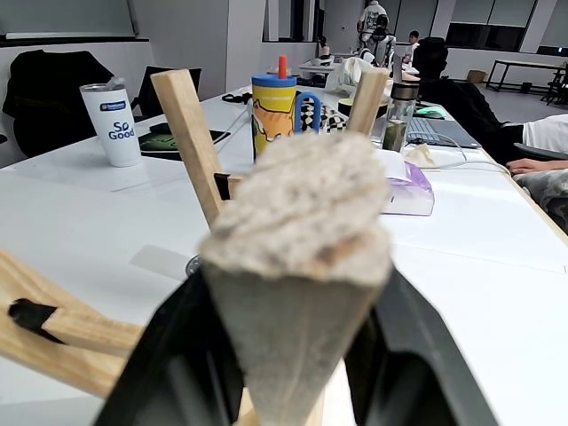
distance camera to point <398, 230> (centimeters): 45.6
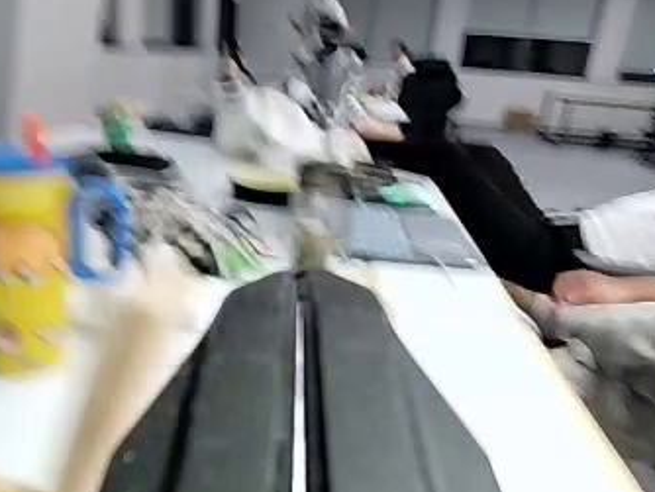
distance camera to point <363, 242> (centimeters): 99.6
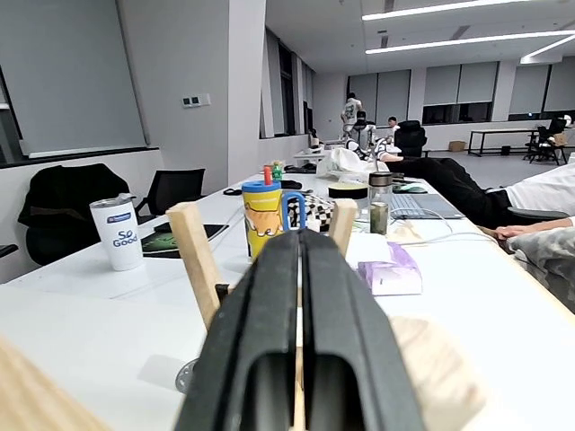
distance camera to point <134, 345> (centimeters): 43.1
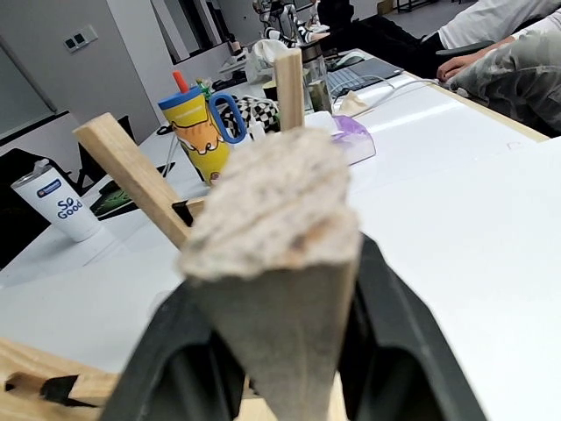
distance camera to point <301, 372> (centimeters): 6.7
